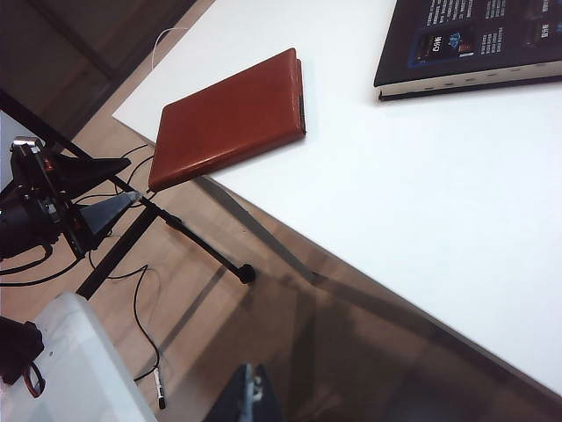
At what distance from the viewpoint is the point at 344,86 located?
18.53 inches

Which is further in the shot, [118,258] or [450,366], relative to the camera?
[118,258]

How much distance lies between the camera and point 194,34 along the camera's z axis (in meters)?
0.74

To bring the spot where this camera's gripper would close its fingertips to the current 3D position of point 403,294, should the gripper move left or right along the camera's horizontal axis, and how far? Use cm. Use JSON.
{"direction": "right", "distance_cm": 10.1}

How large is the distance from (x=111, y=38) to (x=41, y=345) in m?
2.62

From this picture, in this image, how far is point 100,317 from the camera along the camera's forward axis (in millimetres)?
1586

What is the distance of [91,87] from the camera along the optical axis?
104.68 inches

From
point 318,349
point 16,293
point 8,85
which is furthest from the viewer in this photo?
point 8,85

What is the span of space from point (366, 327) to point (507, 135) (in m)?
0.82

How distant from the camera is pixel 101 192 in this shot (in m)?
2.04

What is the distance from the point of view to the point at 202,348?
1.29m

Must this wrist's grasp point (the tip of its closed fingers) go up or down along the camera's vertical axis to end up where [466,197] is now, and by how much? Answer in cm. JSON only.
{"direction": "up", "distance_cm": 4.7}

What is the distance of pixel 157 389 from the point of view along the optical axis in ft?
4.18

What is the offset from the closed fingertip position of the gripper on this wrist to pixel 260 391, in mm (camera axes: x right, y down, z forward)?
(4, 0, -13)

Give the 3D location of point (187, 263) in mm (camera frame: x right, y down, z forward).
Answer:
(-374, 203, 1515)

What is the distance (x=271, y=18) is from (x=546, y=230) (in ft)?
1.68

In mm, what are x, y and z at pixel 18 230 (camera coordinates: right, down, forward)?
(-271, 21, 407)

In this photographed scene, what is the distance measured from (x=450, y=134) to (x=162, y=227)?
149.3 centimetres

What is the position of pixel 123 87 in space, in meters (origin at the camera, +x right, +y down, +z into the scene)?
(-1.094, -0.822, 2.698)

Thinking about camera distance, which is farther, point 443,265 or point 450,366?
point 450,366

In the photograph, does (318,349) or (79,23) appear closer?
(318,349)

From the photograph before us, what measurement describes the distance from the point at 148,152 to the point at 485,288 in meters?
2.00

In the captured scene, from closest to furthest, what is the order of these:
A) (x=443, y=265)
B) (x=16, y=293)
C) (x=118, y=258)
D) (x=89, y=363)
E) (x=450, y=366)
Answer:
(x=443, y=265) → (x=89, y=363) → (x=450, y=366) → (x=118, y=258) → (x=16, y=293)

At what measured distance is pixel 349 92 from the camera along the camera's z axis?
462 mm

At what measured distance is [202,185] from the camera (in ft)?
2.82

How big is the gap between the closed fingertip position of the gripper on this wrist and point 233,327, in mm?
1234

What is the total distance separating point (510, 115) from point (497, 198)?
0.276 feet
